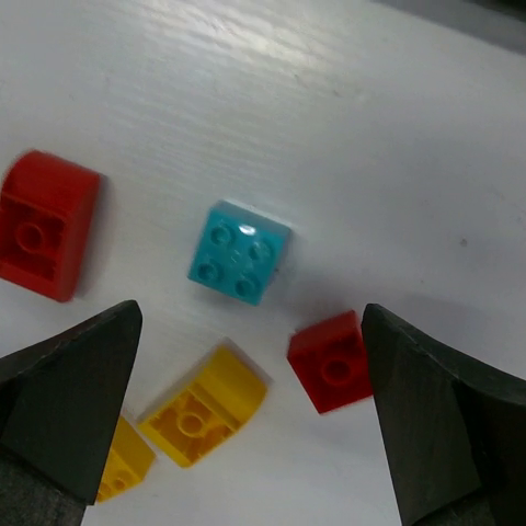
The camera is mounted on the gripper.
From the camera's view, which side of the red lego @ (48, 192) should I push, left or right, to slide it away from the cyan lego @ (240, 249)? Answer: right
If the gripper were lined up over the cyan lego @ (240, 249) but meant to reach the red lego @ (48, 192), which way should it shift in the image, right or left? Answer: left
